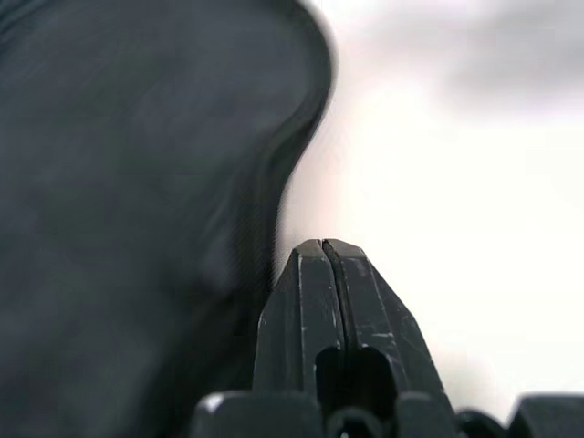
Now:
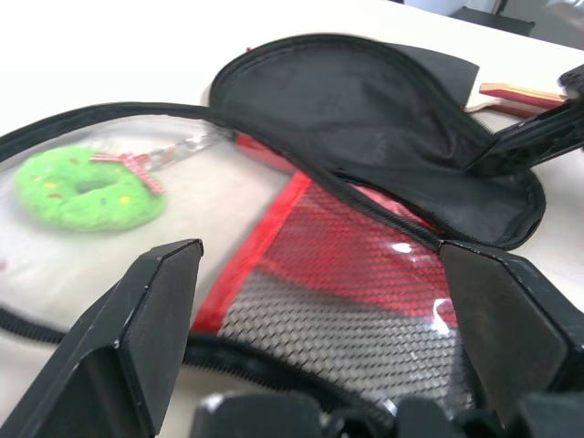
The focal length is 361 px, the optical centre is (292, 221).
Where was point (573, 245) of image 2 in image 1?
out of view
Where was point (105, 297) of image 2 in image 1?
on the gripper
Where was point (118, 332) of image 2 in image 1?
on the gripper
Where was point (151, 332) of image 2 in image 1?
on the gripper
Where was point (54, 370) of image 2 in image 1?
on the gripper
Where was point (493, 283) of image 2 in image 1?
on the gripper
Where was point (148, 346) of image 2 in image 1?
on the gripper
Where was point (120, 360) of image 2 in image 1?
on the gripper
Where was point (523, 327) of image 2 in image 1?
on the gripper
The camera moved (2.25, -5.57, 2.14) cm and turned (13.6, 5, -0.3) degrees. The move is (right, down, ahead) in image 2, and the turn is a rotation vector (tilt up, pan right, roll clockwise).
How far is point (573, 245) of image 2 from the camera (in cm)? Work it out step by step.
In image 1: out of view, so can't triangulate
Depth by eye ≈ 22.1 cm
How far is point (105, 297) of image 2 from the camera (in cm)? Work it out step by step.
In image 1: it moves with the camera, so can't triangulate
Depth by eye ≈ 6.7 cm
